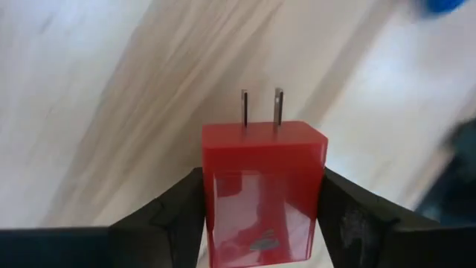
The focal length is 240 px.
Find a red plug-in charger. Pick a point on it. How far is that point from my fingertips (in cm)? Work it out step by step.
Where the fingertips would meet: at (261, 178), depth ≈ 11.0 cm
Red plug-in charger: at (265, 156), depth ≈ 8.2 cm
Ahead = object depth - fingertip depth = 8.2 - 11.0 = -2.8 cm
Right of the fingertips ≈ -0.1 cm
Down from the fingertips ≈ -1.2 cm
Straight-line distance = √(ahead² + right² + down²) = √((-2.8)² + (-0.1)² + (-1.2)²) = 3.0 cm
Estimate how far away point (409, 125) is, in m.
0.184
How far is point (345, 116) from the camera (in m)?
0.158
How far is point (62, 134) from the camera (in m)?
0.101
